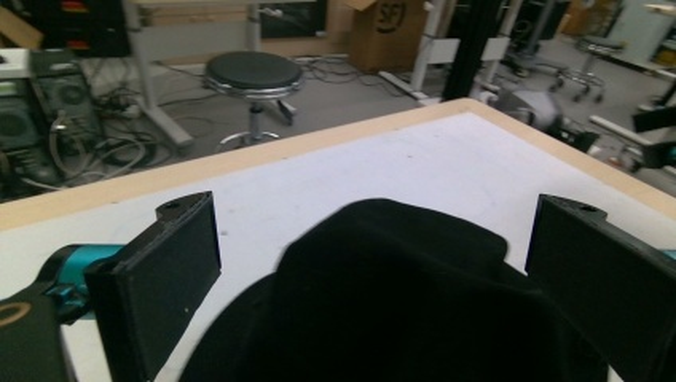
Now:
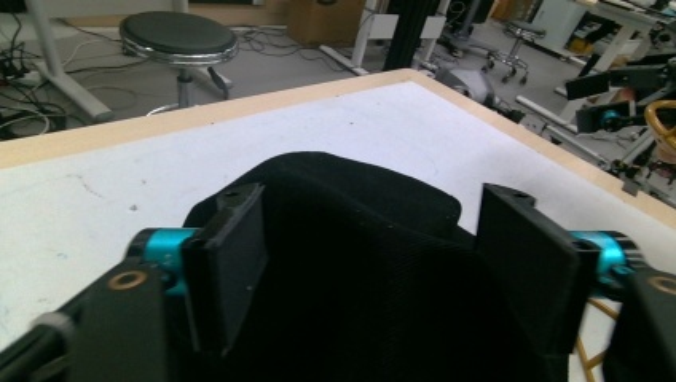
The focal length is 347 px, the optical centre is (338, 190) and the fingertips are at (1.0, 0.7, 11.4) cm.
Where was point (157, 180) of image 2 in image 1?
[241, 209]
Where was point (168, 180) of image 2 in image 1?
[250, 210]
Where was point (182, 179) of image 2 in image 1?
[262, 208]
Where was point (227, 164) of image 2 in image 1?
[298, 196]
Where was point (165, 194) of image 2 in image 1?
[248, 222]
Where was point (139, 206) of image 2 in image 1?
[229, 231]
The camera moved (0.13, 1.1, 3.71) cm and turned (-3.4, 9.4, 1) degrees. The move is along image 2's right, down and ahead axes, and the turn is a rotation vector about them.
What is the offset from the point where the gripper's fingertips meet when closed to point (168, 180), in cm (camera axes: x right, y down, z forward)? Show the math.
Same point in image 1: (250, 210)
Lens distortion: small
Corrected for the turn = (250, 210) rotated by (3.4, -9.4, -1) degrees = (187, 192)
Parallax in x = 187 - 168 = 19 px
Pixels from centre = 187 - 338 = -151 px
Depth = (focal length · move right - pixels from centre · move ahead) / parallax = (347 · 0.13 - (-151) · 3.71) / 19 = (45.11 - (-560.21)) / 19 = 605.32 / 19 = 31.9 cm
Right of the camera = (x - centre x) · depth / focal length = (168 - 338) · 31.9 / 347 = -15.6 cm
Down from the camera = (y - centre y) · depth / focal length = (180 - 190) · 31.9 / 347 = -0.9 cm
Offset = (right, down, depth) - fingertips = (-15.6, -0.9, 31.9) - (1.0, 0.7, 11.4) = (-16.6, -1.6, 20.5) cm
Would the fingertips close on that exact spot? no
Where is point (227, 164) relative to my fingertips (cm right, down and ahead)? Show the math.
Same point in image 1: (298, 196)
Lens distortion: small
Corrected for the turn = (298, 196) rotated by (3.4, -9.4, -1) degrees = (239, 176)
Parallax in x = 239 - 227 = 12 px
Pixels from centre = 239 - 338 = -99 px
Depth = (focal length · move right - pixels from centre · move ahead) / parallax = (347 · 0.13 - (-99) · 3.71) / 12 = (45.11 - (-367.29)) / 12 = 412.4 / 12 = 34.4 cm
Right of the camera = (x - centre x) · depth / focal length = (227 - 338) · 34.4 / 347 = -11.0 cm
Down from the camera = (y - centre y) · depth / focal length = (164 - 190) · 34.4 / 347 = -2.6 cm
Offset = (right, down, depth) - fingertips = (-11.0, -2.6, 34.4) - (1.0, 0.7, 11.4) = (-12.0, -3.3, 23.0) cm
Would the fingertips close on that exact spot? no
